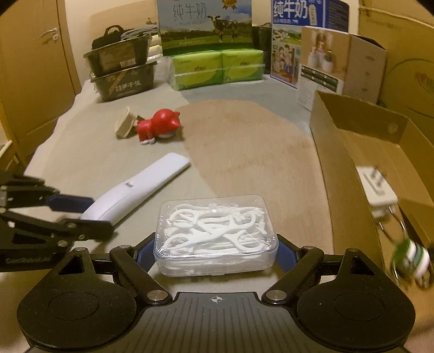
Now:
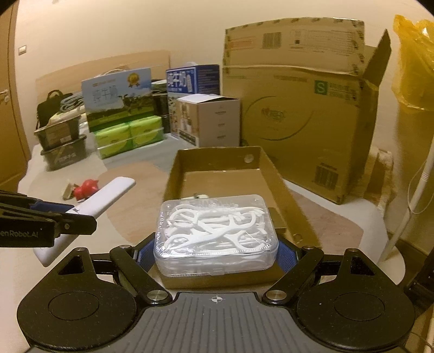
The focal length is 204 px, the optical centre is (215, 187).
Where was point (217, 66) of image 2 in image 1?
[347, 6]
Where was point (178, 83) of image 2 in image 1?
[292, 13]
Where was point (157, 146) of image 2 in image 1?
[255, 85]
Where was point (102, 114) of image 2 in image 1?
[183, 36]
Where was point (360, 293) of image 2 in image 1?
on the gripper
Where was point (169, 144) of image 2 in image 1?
[273, 86]
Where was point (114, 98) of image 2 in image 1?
[201, 17]
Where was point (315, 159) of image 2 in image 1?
out of view
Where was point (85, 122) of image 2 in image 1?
[158, 45]
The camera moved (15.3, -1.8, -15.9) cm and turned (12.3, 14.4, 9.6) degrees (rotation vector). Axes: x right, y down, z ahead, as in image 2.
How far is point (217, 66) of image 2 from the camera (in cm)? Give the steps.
Same point in image 1: (347, 6)
Lens distortion: too large to triangulate
Depth ≈ 55.4 cm
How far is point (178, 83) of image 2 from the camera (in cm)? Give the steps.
Same point in image 1: (292, 13)
Lens distortion: too large to triangulate
Depth ≈ 62.4 cm
